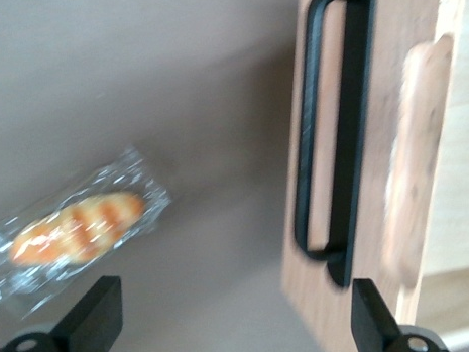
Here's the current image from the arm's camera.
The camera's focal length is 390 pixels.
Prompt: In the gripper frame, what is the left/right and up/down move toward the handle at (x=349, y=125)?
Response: 0.064 meters right / 0.049 meters up

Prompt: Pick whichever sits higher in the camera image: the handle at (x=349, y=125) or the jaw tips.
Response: The handle at (x=349, y=125)

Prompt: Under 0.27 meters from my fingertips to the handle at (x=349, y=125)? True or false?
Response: True

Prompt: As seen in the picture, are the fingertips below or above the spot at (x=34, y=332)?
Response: Above

